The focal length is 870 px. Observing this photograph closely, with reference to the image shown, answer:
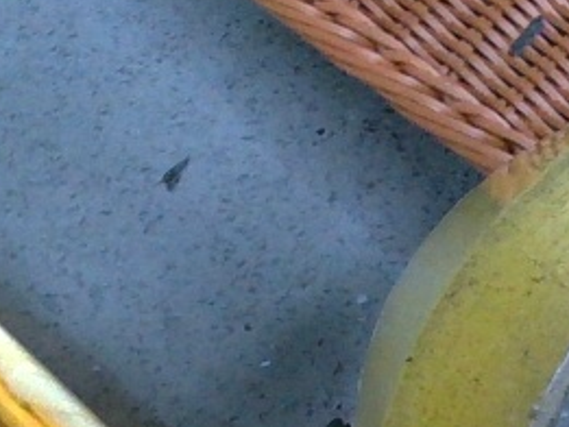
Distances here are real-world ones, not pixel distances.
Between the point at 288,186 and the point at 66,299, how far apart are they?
0.265 feet

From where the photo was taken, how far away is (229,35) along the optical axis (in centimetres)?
31.4

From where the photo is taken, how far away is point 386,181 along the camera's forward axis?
0.285m

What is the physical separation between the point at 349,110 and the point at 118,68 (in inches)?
3.29

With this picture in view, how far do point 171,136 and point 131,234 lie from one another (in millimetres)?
37

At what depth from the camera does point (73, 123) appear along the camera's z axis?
310 mm

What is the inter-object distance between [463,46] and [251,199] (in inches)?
3.35

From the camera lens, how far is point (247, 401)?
0.264 metres

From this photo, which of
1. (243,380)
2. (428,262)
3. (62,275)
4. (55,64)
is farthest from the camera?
(55,64)

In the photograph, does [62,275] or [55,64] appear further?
[55,64]

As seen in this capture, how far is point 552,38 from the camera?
284 millimetres

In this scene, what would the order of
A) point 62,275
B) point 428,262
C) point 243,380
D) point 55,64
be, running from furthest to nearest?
point 55,64, point 62,275, point 243,380, point 428,262

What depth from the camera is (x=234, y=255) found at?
283mm

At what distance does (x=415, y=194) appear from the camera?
282 mm

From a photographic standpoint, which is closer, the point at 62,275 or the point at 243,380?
the point at 243,380

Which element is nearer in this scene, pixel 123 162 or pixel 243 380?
pixel 243 380

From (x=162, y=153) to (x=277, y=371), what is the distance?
0.086m

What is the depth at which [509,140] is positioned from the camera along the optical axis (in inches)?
8.45

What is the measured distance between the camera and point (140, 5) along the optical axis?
32.5 centimetres

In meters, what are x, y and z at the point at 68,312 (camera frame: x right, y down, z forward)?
(-0.069, 0.032, 0.283)

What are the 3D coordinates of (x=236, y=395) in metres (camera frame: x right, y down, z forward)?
(-0.015, 0.056, 0.265)

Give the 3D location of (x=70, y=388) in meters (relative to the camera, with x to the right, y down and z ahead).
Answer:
(-0.067, 0.055, 0.274)
